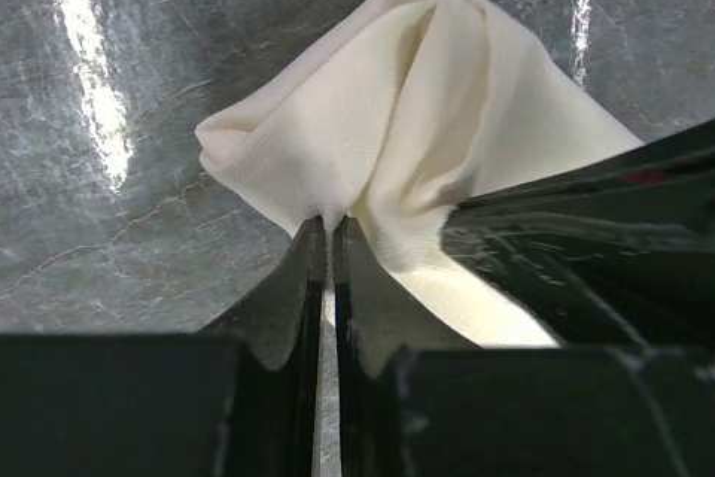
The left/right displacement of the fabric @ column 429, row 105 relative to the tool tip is 24 millimetres to the right.
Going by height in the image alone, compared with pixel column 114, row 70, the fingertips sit lower.
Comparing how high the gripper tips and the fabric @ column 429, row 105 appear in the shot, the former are lower.
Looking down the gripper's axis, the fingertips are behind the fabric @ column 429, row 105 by 19 millimetres.
